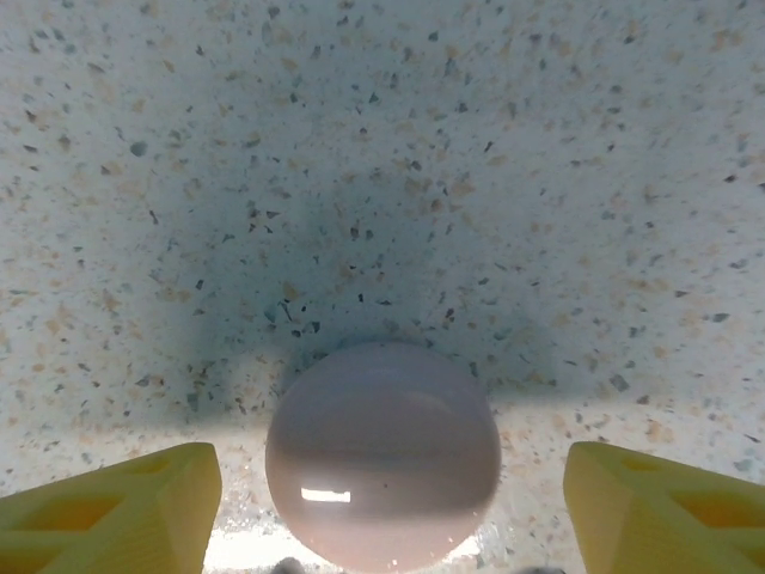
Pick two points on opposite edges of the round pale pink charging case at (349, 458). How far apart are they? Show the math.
Real span ≈ 4.8 cm
Edge pixels: (265, 458), (500, 458)
Apparent span = 500 - 265 = 235 px
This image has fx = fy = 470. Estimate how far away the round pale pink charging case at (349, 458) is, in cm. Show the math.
Distance = focal length × real span / apparent span = 470 × 4.8 / 235 = 9.6 cm
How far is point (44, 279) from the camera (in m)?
0.10
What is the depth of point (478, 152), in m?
0.10
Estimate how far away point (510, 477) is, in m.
0.11
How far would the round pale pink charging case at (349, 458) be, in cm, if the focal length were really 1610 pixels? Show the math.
Distance = focal length × real span / apparent span = 1610 × 4.8 / 235 = 32.9 cm
